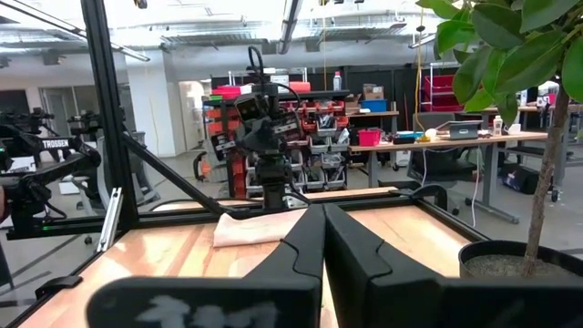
In three-dimensional space, how far apart are pixel [185, 113] and pixel [383, 141]?
(1) 0.4 m
(2) 3.6 m
(3) 1.7 m
(4) 0.8 m
(2)
Camera-to-pixel [430, 21] range?
(1) 4.1 m
(2) 7.8 m
(1)
From the camera's viewpoint, is pixel [70, 16] closer in than pixel [383, 141]?
(1) Yes
(2) No
(2)
Please determine whether pixel [233, 88] is closer to the camera than pixel [185, 113].
(1) No
(2) Yes
(2)
Which object has the greater depth, pixel [418, 223] or pixel [288, 25]?
(1) pixel [418, 223]
(2) pixel [288, 25]
(2)
how far is it pixel [233, 88] to pixel [418, 223]
(1) 4.6 m
(2) 1.0 m
(3) 2.1 m
(3)
